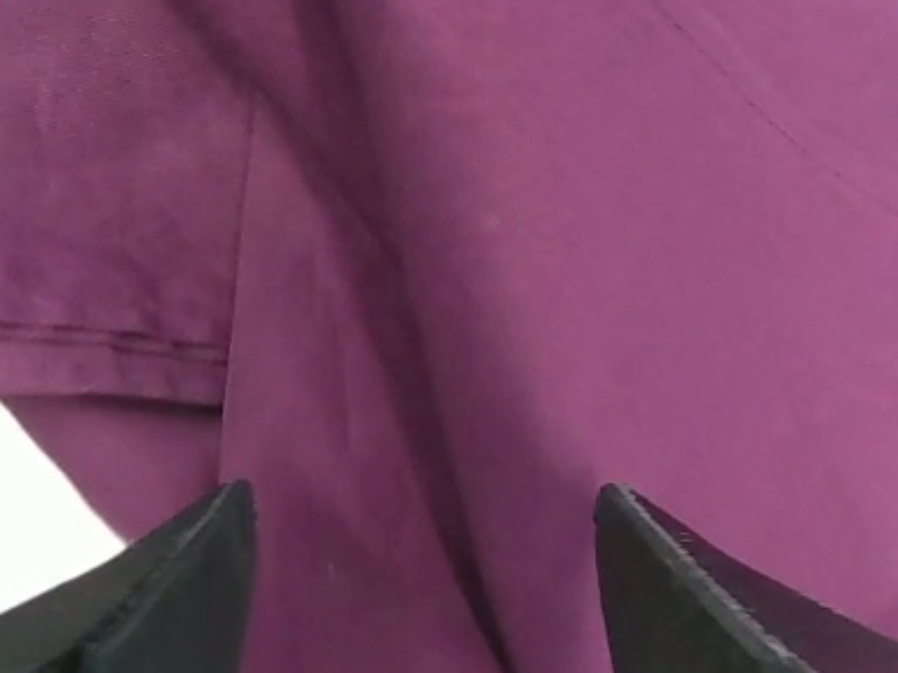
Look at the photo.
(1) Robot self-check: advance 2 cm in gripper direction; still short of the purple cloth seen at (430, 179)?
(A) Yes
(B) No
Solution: A
